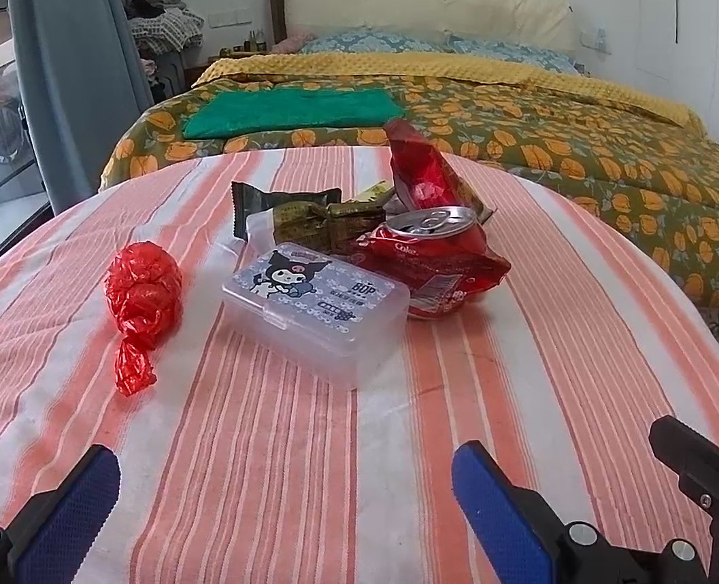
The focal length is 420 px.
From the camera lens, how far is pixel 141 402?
0.188 meters

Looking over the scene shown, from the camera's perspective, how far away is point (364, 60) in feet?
3.566

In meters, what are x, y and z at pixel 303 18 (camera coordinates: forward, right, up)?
(1.939, -0.237, 1.529)

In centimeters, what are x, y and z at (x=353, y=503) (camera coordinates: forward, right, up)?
(15.3, 0.0, -8.4)

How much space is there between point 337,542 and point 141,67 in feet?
7.118

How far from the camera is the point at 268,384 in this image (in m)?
0.204

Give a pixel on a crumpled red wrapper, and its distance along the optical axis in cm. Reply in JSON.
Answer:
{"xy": [143, 296], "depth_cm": 21.6}

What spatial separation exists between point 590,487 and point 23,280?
1.429 ft

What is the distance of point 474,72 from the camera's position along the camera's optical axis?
110.9 centimetres

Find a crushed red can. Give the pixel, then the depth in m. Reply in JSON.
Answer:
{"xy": [431, 255], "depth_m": 0.226}

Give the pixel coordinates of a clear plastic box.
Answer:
[315, 313]

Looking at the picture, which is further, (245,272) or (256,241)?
(256,241)

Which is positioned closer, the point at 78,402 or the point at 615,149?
the point at 78,402

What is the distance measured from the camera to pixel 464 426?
18.6 cm

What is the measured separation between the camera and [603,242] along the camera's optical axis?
0.353m

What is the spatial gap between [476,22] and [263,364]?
7.858ft

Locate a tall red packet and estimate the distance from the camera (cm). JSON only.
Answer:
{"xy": [414, 170], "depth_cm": 26.1}

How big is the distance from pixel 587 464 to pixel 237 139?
581 millimetres

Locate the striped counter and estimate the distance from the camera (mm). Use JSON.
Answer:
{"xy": [288, 561], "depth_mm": 130}

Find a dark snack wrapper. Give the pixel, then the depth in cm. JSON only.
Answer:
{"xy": [295, 215], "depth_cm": 25.8}

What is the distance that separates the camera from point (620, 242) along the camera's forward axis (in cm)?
35.7

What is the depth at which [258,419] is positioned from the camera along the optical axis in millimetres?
186

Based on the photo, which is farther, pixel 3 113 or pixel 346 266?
pixel 3 113
